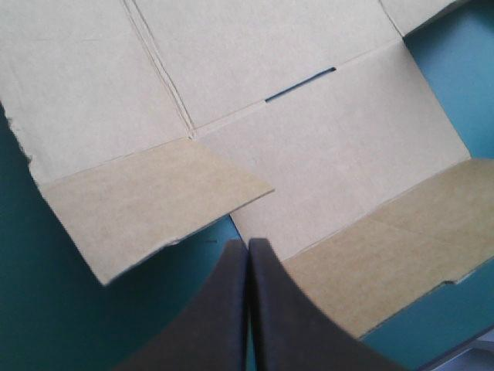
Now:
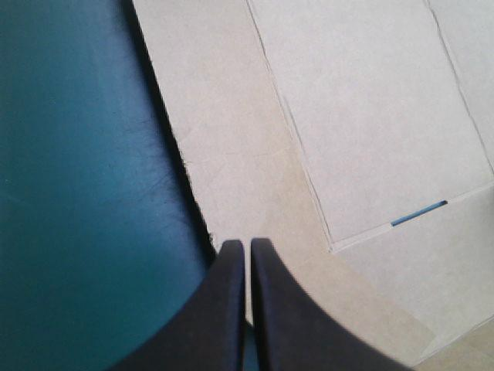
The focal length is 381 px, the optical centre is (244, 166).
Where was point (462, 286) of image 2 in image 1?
[365, 158]
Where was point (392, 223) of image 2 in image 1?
[266, 99]
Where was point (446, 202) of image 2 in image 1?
[334, 68]
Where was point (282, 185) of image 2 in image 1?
[128, 75]
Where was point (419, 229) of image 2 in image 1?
[302, 103]
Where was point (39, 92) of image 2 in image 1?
out of view
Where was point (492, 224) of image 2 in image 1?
[399, 86]
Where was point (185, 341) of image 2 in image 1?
on the gripper
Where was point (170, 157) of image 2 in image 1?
out of view
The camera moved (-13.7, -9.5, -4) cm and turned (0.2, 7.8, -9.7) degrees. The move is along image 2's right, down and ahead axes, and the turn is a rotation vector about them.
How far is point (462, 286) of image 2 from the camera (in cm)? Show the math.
In image 1: (365, 158)
Lens distortion: small
With the camera's turn undone = (365, 158) rotated by (-0.2, -7.8, 9.7) degrees = (310, 175)
Parallax in x = 310 - 462 = -152 px
Pixels from centre = 310 - 244 = 66 px
Depth = (focal length * move right - pixels from centre * move ahead) / parallax = (381 * (-13.7) - 66 * (-4)) / (-152) = (-5219.7 - (-264)) / (-152) = -4955.7 / (-152) = 32.6 cm
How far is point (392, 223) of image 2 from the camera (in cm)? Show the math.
In image 1: (266, 99)
Lens distortion: small
With the camera's turn undone = (266, 99) rotated by (-0.2, -7.8, 9.7) degrees = (225, 101)
Parallax in x = 225 - 392 = -167 px
Pixels from centre = 225 - 244 = -19 px
Depth = (focal length * move right - pixels from centre * move ahead) / parallax = (381 * (-13.7) - (-19) * (-4)) / (-167) = (-5219.7 - 76) / (-167) = -5295.7 / (-167) = 31.7 cm
